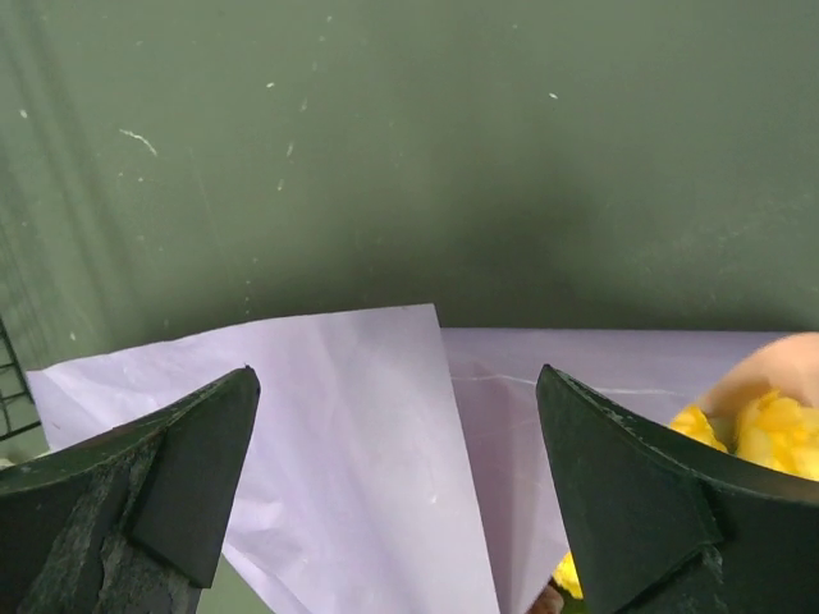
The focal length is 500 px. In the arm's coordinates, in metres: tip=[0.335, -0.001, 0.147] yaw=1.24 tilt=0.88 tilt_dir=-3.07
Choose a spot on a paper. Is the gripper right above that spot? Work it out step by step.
Paper: pixel (356, 517)
Where the gripper would land: (425, 366)
Gap right in the image ~ -0.035 m
Gap up in the image ~ -0.069 m
Image right, in the arm's axes = (cos(yaw), sin(yaw)) = (cos(1.24), sin(1.24)) = (0.325, 0.946)
Image up, in the arm's axes = (-sin(yaw), cos(yaw)) = (-0.946, 0.325)
Move = gap right * image right + gap up * image up = -0.035 * (0.325, 0.946) + (-0.069) * (-0.946, 0.325) = (0.054, -0.056) m
Target = tip + move = (0.335, -0.001) + (0.054, -0.056) = (0.389, -0.057) m
Length of the move = sqrt(0.054**2 + (-0.056)**2) = 0.078 m
Lined up (within 0.02 m)? 0.078 >= 0.02, so no
